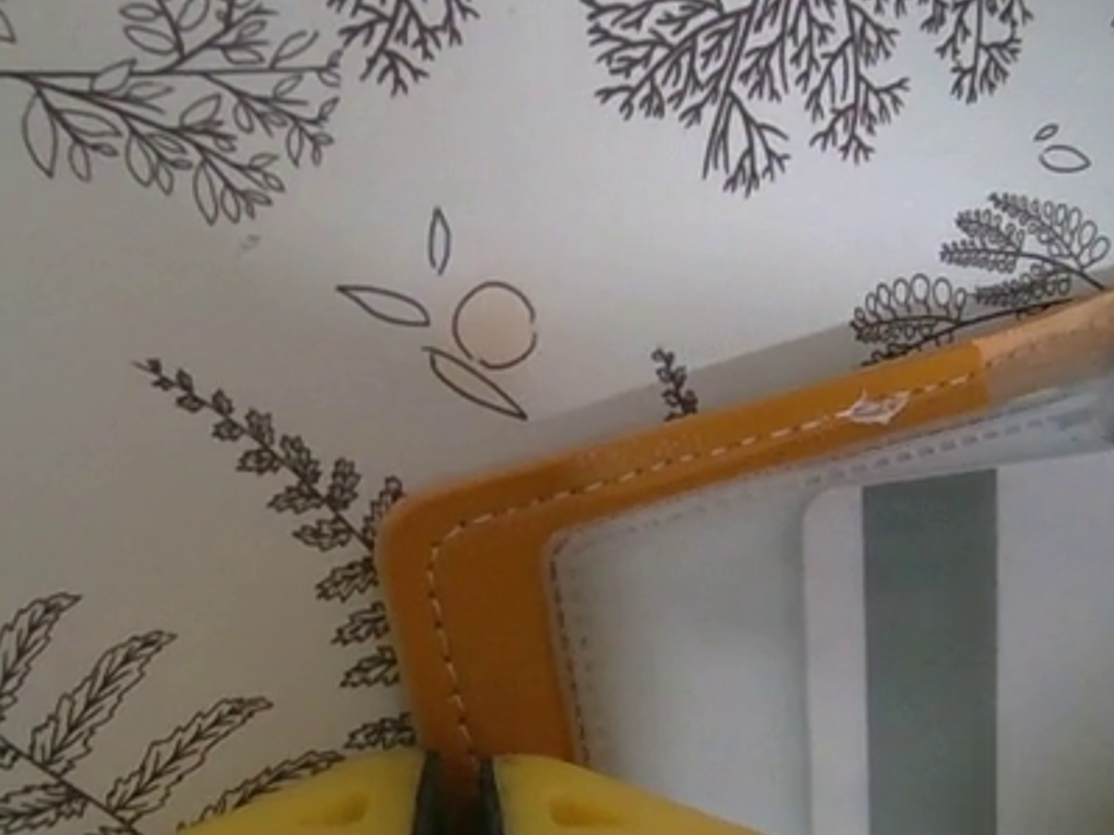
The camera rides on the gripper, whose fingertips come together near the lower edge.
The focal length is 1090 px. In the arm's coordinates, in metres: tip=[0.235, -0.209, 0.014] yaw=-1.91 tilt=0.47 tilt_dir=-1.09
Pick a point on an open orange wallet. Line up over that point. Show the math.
Open orange wallet: pixel (473, 576)
Where the gripper would land: (460, 804)
Offset right in the picture ≈ 0.001 m
Offset up in the picture ≈ 0.021 m
Picture right, in the arm's axes = (cos(yaw), sin(yaw)) = (cos(-1.91), sin(-1.91)) = (-0.333, -0.943)
Picture up, in the arm's axes = (-sin(yaw), cos(yaw)) = (0.943, -0.333)
Move = offset right * picture right + offset up * picture up = 0.001 * (-0.333, -0.943) + 0.021 * (0.943, -0.333) = (0.019, -0.008) m
New position = tip + move = (0.235, -0.209) + (0.019, -0.008) = (0.254, -0.217) m
Distance to move = sqrt(0.019^2 + (-0.008)^2) = 0.021 m
Lined up before the move (within 0.02 m)? 0.021 >= 0.02, so no
